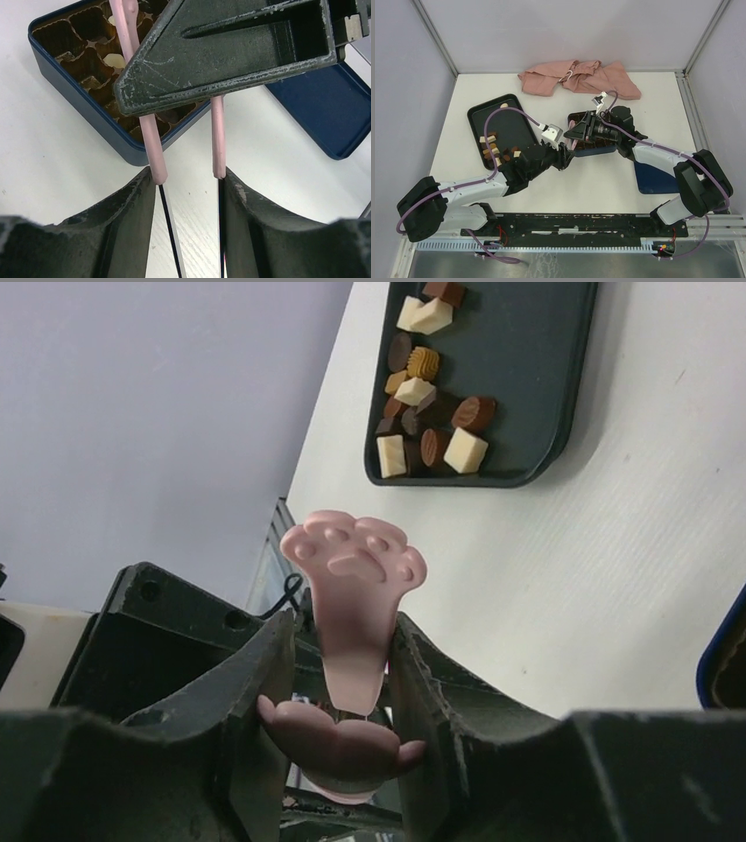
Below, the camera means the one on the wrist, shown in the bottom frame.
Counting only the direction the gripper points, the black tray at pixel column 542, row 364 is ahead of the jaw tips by 23 centimeters.
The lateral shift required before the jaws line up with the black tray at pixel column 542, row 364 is 13 centimeters right.
